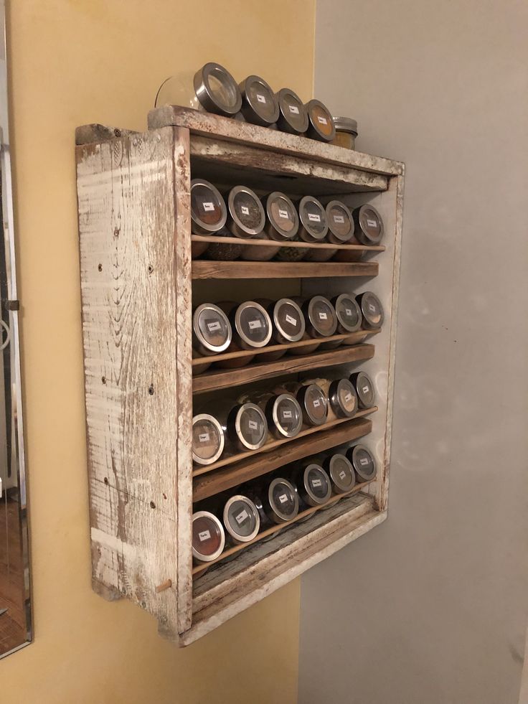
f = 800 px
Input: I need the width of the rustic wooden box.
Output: 35.5 cm
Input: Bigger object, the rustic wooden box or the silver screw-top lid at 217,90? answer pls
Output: The rustic wooden box
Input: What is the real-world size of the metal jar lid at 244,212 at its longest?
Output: 6.1 cm
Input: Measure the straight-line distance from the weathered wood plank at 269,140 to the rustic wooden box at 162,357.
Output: 28.1 cm
